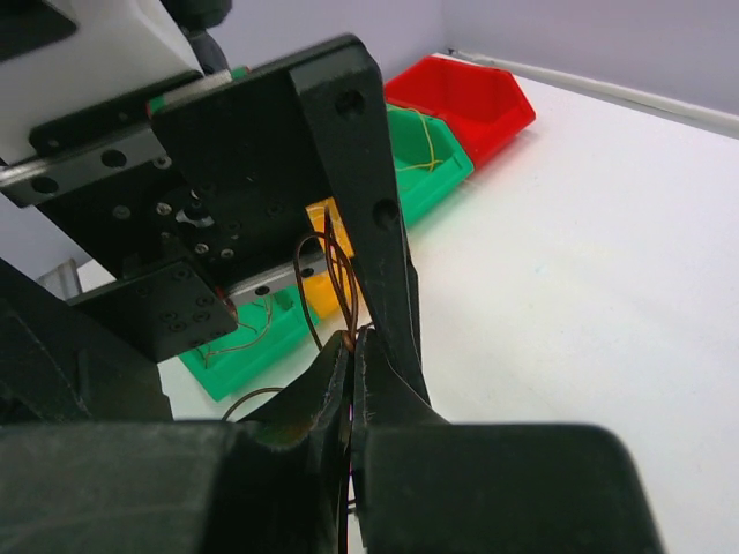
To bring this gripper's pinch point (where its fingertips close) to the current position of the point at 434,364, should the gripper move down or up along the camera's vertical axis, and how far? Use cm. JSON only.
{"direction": "down", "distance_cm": 5.5}

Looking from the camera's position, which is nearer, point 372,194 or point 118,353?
point 372,194

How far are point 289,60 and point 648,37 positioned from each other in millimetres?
615

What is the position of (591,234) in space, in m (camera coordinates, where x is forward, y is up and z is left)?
(0.456, 0.046, -0.221)

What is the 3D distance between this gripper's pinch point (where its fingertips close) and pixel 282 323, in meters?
0.283

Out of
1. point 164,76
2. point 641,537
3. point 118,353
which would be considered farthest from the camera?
point 118,353

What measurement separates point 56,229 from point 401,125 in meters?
0.510

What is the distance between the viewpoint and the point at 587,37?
0.618 metres

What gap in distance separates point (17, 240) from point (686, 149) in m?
0.853

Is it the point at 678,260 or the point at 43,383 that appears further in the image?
the point at 678,260

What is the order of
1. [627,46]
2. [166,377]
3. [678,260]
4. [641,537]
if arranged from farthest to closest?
[627,46] → [166,377] → [678,260] → [641,537]

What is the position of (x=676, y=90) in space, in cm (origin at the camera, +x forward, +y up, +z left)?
(56.3, 23.7, -38.0)

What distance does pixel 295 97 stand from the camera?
0.126 metres

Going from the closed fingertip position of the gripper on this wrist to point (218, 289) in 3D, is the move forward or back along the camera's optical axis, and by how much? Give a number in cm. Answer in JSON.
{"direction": "forward", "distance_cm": 3.1}

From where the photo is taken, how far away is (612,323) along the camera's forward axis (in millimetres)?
387

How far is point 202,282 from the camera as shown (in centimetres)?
16.8

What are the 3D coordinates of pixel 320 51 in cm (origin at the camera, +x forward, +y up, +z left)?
(11.8, 5.9, 1.3)

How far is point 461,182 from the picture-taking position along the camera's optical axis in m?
0.560

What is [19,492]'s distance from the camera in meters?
0.031

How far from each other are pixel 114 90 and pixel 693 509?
0.377m

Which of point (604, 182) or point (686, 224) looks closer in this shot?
point (686, 224)

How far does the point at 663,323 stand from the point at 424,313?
20.3 centimetres

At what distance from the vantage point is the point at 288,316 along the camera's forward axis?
42.2cm

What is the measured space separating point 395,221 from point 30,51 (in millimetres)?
101

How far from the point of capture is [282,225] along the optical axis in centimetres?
18.0

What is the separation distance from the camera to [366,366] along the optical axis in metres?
0.107

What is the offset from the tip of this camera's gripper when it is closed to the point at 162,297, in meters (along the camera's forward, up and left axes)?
(0.015, 0.013, 0.071)
